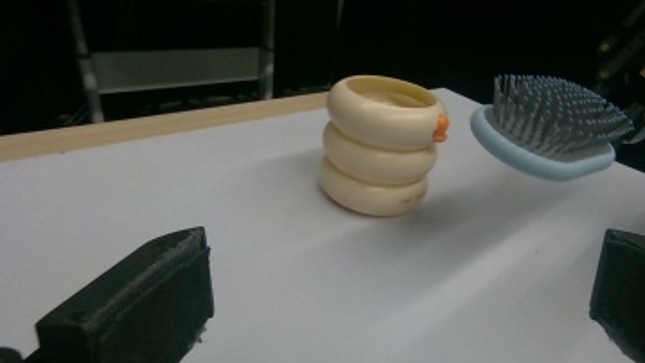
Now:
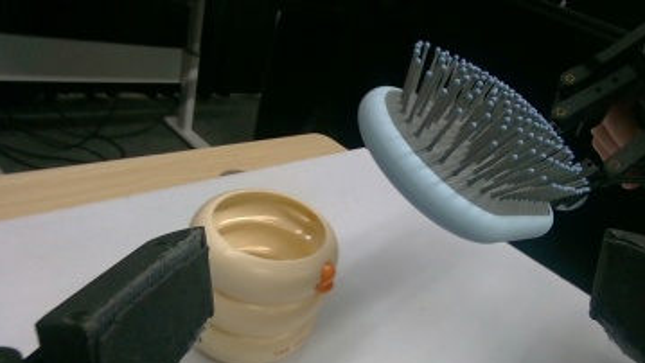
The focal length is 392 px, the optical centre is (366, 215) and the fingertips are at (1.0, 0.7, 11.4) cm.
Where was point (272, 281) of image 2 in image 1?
[398, 127]
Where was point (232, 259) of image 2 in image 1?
[366, 110]
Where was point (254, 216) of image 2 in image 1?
[377, 89]
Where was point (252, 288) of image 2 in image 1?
[382, 132]
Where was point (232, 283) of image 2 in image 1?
[364, 128]
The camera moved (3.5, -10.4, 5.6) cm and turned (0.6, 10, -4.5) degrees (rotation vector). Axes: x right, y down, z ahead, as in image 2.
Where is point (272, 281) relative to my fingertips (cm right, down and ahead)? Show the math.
Match in image 1: (398, 127)
Lens distortion: small
Corrected for the turn = (398, 127) rotated by (-0.6, -10, 4.5) degrees = (336, 131)
Parallax in y = 131 - 281 = -150 px
Pixels from centre = 131 - 215 = -84 px
Depth = (focal length * move down - pixels from centre * move ahead) / parallax = (392 * (-10.4) - (-84) * 5.6) / (-150) = (-4076.8 - (-470.4)) / (-150) = -3606.4 / (-150) = 24.0 cm
Right of the camera = (x - centre x) * depth / focal length = (272 - 366) * 24.0 / 392 = -5.8 cm
Down from the camera = (y - centre y) * depth / focal length = (281 - 215) * 24.0 / 392 = 4.0 cm
From the fingertips = (right, down, depth) - fingertips = (-5.8, 4.0, 24.0) - (1.0, 0.7, 11.4) = (-6.8, 3.3, 12.6) cm
Is that point where the fingertips would close? no
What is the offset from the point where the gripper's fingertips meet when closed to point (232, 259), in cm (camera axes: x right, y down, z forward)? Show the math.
Match in image 1: (366, 110)
Lens distortion: small
Corrected for the turn = (366, 110) rotated by (-0.6, -10, 4.5) degrees = (305, 111)
Parallax in y = 111 - 259 = -148 px
Pixels from centre = 111 - 215 = -104 px
Depth = (focal length * move down - pixels from centre * move ahead) / parallax = (392 * (-10.4) - (-104) * 5.6) / (-148) = (-4076.8 - (-582.4)) / (-148) = -3494.4 / (-148) = 23.6 cm
Right of the camera = (x - centre x) * depth / focal length = (232 - 366) * 23.6 / 392 = -8.1 cm
Down from the camera = (y - centre y) * depth / focal length = (259 - 215) * 23.6 / 392 = 2.6 cm
From the fingertips = (right, down, depth) - fingertips = (-8.1, 2.6, 23.6) - (1.0, 0.7, 11.4) = (-9.1, 1.9, 12.2) cm
Is that point where the fingertips would close? no
